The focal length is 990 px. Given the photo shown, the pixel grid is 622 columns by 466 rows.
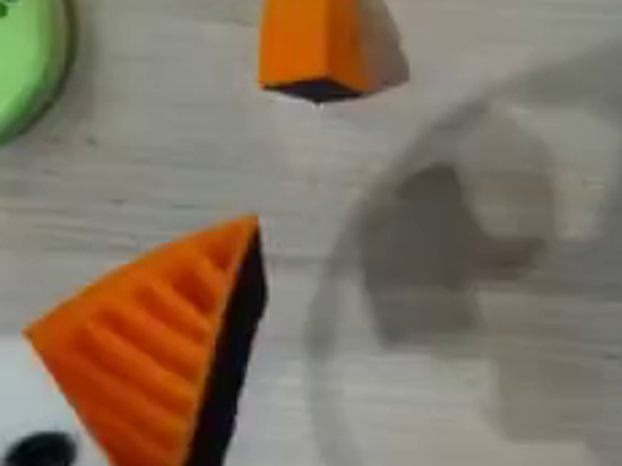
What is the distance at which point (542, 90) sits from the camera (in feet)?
1.162

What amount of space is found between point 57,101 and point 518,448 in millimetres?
216

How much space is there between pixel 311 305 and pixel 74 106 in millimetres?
116

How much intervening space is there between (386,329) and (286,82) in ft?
0.409

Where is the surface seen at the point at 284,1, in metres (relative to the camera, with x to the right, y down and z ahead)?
(-0.008, -0.071, 0.303)

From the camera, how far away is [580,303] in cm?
35.8

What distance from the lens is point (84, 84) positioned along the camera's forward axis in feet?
1.269

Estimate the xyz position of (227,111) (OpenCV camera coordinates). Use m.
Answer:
(-0.030, -0.045, 0.377)

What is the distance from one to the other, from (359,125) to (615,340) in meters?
0.125

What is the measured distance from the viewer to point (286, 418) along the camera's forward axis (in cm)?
38.3

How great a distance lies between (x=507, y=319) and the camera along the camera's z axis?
36.3 cm

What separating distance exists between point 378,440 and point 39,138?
17.0 centimetres

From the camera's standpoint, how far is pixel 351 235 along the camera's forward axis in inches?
14.65

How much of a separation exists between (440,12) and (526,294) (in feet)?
0.361

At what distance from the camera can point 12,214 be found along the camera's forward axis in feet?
1.300

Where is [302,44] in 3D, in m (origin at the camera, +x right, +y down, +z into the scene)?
(-0.002, -0.055, 0.288)

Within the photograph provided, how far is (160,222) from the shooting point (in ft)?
1.265

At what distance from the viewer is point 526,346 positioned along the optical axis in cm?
36.3
